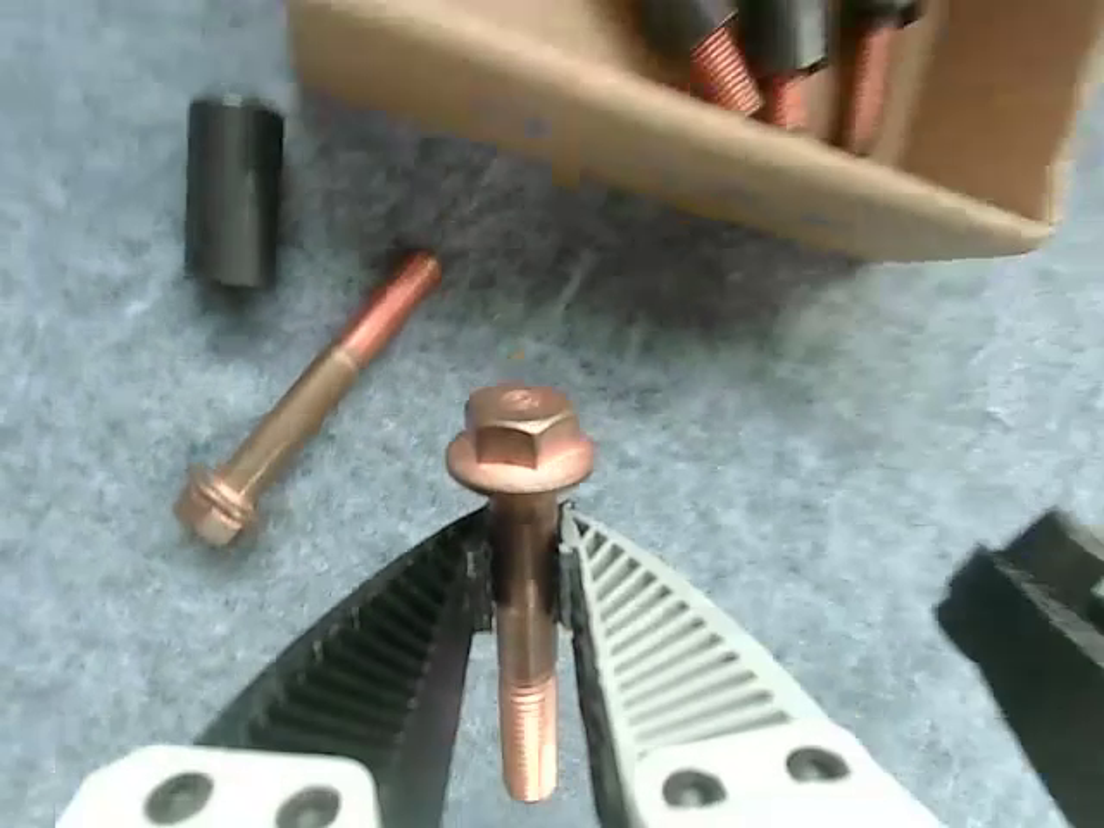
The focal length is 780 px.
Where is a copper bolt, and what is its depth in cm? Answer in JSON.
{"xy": [216, 508], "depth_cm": 15.9}
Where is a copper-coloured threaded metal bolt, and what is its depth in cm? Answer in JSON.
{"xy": [718, 64], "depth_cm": 17.5}
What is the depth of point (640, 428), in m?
0.198
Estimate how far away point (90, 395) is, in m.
0.163
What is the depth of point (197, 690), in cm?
17.5
